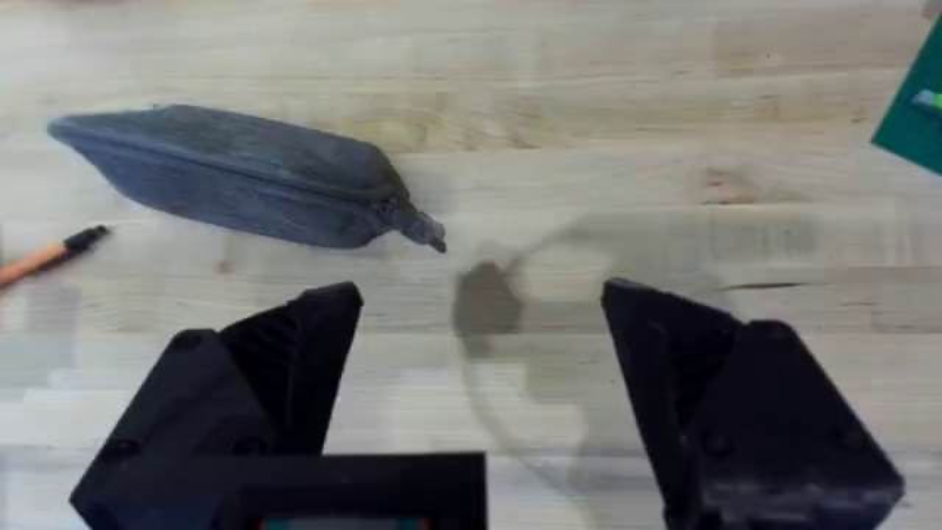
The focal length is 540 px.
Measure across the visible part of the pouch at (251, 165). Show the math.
Actual size ≈ 7.8 cm
Endpoints: (238, 228), (261, 119)
Apparent size = √((261 - 238)² + (228 - 119)²) = 111 px
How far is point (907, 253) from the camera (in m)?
0.366
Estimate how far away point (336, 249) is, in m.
0.415
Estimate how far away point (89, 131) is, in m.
0.335
